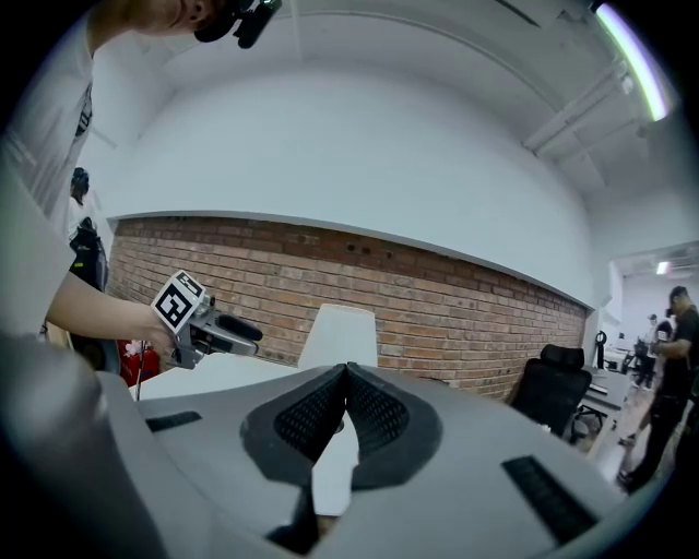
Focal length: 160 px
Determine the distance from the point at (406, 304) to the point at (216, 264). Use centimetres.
100.9

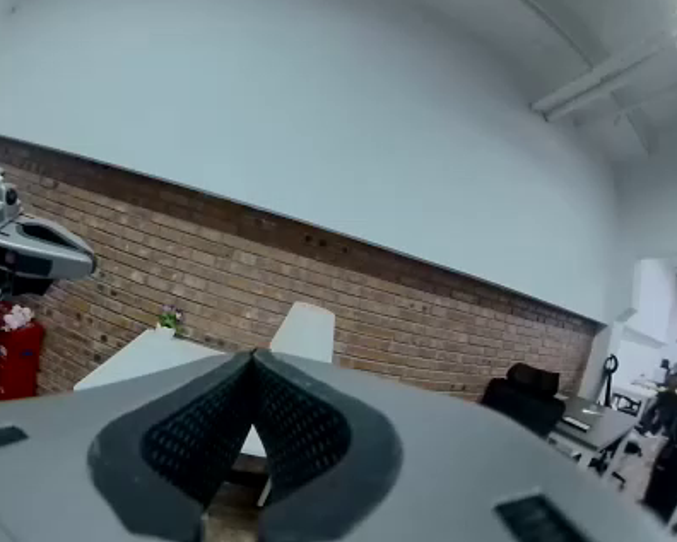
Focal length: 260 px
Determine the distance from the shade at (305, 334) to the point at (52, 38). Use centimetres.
205.0

